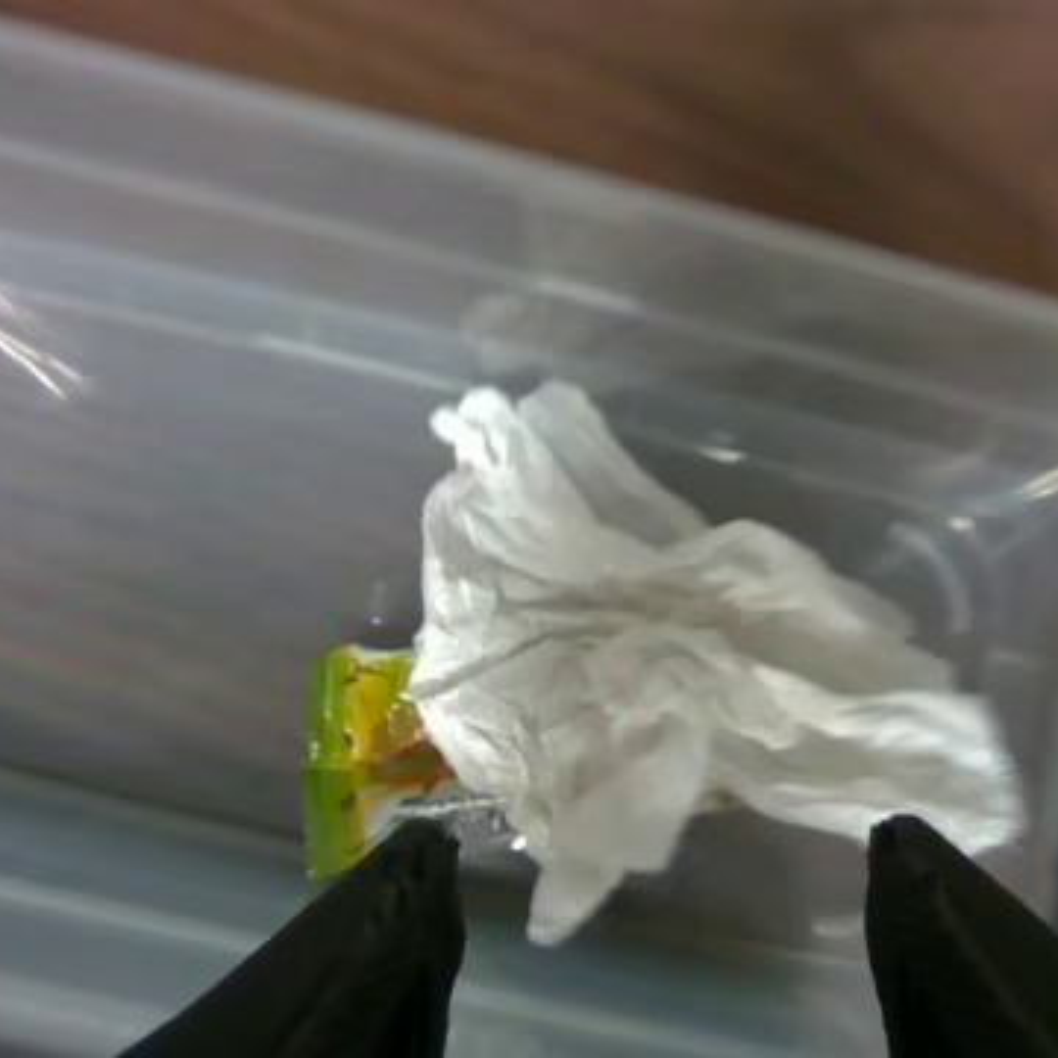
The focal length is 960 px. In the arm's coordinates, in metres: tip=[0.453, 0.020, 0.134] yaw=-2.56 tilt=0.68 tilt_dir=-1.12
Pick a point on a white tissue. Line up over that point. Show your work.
White tissue: pixel (662, 671)
Where the gripper would land: (598, 808)
Gap right in the image: about 0.013 m
Gap up in the image: about 0.026 m
Image right, in the arm's axes = (cos(yaw), sin(yaw)) = (cos(-2.56), sin(-2.56)) = (-0.836, -0.549)
Image up, in the arm's axes = (-sin(yaw), cos(yaw)) = (0.549, -0.836)
Move = gap right * image right + gap up * image up = 0.013 * (-0.836, -0.549) + 0.026 * (0.549, -0.836) = (0.003, -0.029) m
New position = tip + move = (0.453, 0.020) + (0.003, -0.029) = (0.456, -0.009) m
Length of the move = sqrt(0.003^2 + (-0.029)^2) = 0.029 m
Lined up before the move (within 0.02 m)? 0.029 >= 0.02, so no
